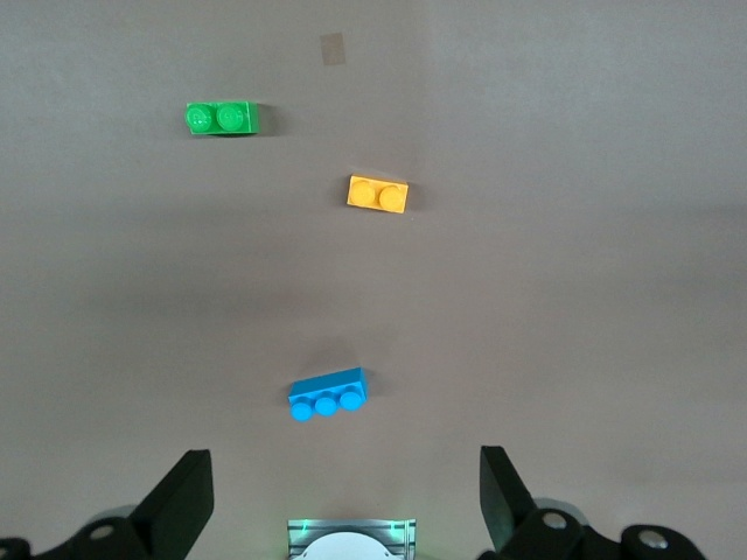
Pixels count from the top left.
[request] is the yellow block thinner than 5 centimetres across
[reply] Yes.
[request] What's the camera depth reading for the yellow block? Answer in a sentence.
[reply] The yellow block sits about 48 centimetres away.
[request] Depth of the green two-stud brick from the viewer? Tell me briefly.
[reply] 45 centimetres, roughly.
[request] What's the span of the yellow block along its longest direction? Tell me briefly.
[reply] 6 centimetres or so.
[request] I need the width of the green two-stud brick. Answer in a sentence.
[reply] My estimate is 3 centimetres.
